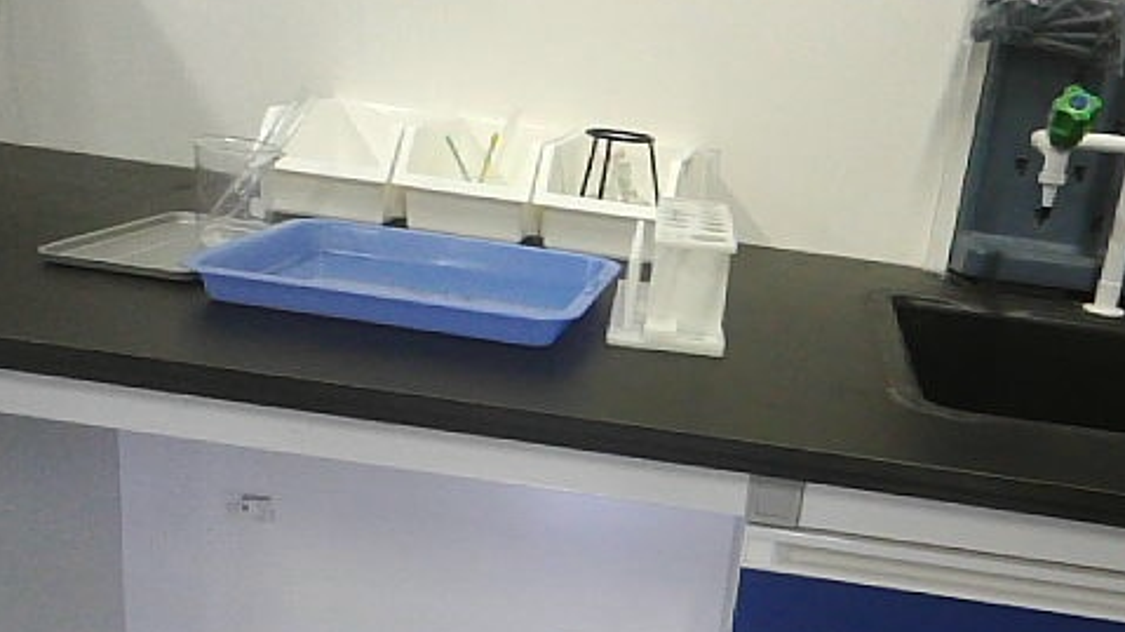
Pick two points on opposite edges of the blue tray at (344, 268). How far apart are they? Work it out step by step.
Actual size ≈ 33.1 cm
Endpoints: (205, 249), (590, 304)
Size in the image = √((590 - 205)² + (304 - 249)²) = 389 px
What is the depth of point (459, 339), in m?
0.928
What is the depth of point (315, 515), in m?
1.256
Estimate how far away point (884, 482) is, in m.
0.788
